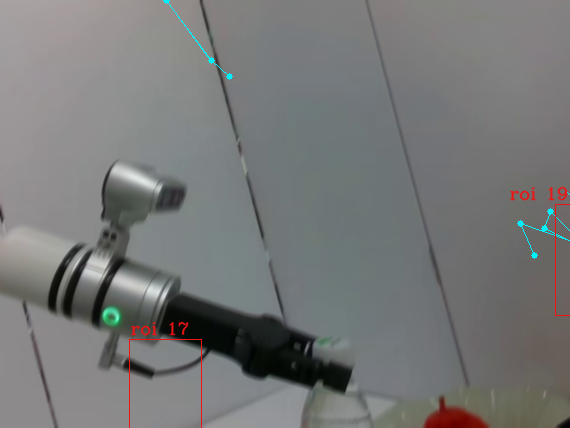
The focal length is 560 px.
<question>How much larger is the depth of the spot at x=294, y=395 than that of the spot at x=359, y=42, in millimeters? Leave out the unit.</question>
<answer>245</answer>
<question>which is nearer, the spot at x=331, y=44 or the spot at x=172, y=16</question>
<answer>spot at x=331, y=44</answer>
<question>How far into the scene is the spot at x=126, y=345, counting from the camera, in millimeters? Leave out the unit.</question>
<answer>913</answer>
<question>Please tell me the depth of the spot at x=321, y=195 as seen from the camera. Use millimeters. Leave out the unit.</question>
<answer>859</answer>
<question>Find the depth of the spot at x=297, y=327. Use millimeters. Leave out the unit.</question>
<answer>1009</answer>
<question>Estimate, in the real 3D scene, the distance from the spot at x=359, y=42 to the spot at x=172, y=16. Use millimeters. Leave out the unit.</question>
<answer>430</answer>
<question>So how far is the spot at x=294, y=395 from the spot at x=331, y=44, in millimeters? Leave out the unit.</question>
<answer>577</answer>
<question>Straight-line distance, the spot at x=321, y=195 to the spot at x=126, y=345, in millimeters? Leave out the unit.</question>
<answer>396</answer>
